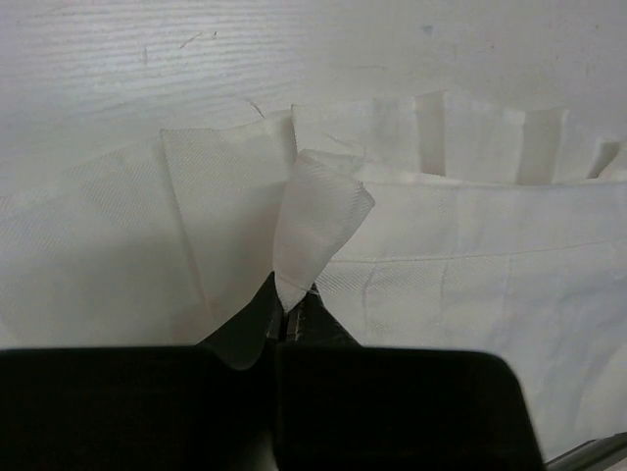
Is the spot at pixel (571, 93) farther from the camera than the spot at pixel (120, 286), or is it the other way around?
The spot at pixel (571, 93)

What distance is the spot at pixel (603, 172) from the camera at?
0.233 metres

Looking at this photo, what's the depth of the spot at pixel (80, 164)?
0.148 metres

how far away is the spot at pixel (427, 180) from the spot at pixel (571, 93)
0.102 metres

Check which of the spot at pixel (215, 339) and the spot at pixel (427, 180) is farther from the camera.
The spot at pixel (427, 180)

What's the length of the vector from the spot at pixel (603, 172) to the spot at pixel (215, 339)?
0.260 metres

